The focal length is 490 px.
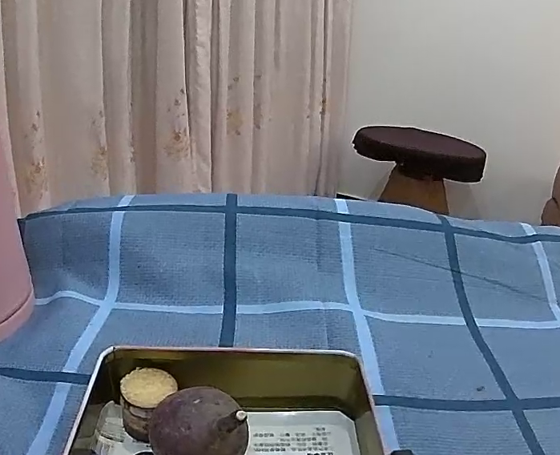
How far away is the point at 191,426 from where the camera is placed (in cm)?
21.3

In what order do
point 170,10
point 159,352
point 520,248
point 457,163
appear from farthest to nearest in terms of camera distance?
point 457,163 > point 170,10 > point 520,248 > point 159,352

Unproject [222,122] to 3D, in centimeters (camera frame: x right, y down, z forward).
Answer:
(-19.7, -37.8, 171.9)

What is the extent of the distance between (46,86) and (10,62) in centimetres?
14.2

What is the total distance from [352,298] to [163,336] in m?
0.160

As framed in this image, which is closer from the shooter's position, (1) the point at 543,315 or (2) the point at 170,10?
(1) the point at 543,315

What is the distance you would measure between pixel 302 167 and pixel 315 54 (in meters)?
0.559

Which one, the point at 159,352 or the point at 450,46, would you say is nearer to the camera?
the point at 159,352

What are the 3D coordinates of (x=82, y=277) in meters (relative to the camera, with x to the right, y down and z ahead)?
(-0.178, 0.041, 0.419)

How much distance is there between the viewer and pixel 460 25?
232.7cm

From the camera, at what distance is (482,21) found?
7.447ft

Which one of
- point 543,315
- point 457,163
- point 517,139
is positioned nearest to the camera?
point 543,315

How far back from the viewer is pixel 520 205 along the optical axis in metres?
2.472

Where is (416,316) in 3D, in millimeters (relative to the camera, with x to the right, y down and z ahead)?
(115, 72, 400)

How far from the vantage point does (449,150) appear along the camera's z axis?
2125mm

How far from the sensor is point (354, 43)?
2.554 metres

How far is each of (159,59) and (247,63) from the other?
50.1 cm

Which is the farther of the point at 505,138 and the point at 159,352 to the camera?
the point at 505,138

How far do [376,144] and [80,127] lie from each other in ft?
4.324

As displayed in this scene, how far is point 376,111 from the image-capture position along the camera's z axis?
8.643 feet

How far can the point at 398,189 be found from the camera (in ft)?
7.217

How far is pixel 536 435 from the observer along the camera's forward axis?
276mm
